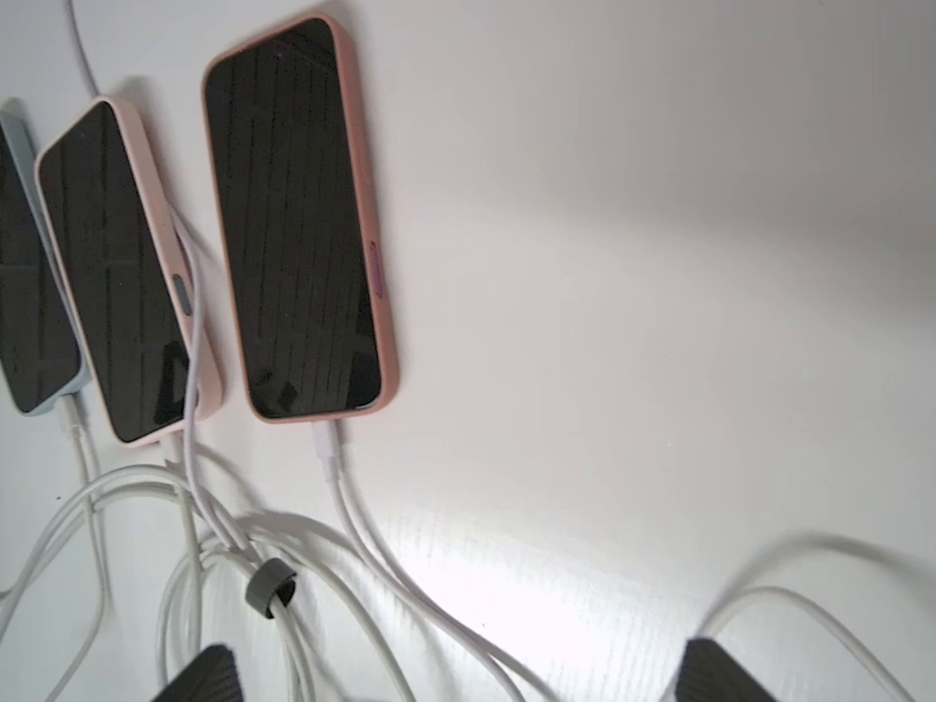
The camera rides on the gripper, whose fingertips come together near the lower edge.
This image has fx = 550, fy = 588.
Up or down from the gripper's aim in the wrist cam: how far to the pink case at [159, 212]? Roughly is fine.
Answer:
Up 3 cm.
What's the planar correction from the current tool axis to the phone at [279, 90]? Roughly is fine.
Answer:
Left 8 cm / up 8 cm.
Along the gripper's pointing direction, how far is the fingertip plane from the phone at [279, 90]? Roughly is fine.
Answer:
20 cm.
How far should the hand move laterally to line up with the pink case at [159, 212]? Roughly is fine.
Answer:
Left 15 cm.
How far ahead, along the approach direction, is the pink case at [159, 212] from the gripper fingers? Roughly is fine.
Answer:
21 cm.
